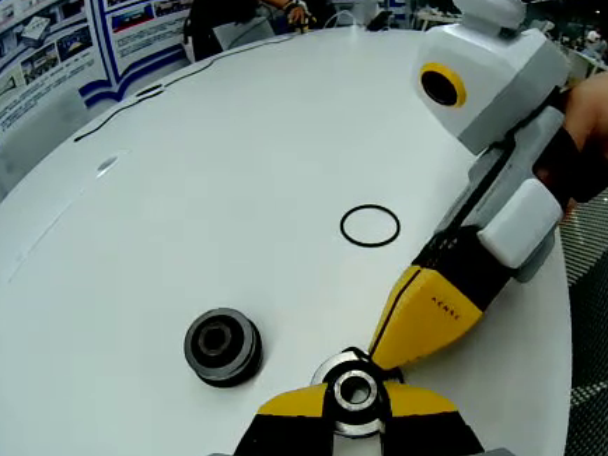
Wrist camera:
What's the camera depth reading for pixel (317, 62)? -> 0.653 m.
Depth to pixel (241, 41), please. -> 1.333 m.
What's the camera's distance to pixel (470, 223)? -> 0.099 m.
Could you work out the distance between pixel (371, 30) and pixel (241, 41)? -> 0.670 m.
Estimate how far from the lens pixel (307, 216) is. -> 0.232 m.
What distance is there between pixel (307, 216) and pixel (488, 104)? -> 0.155 m.
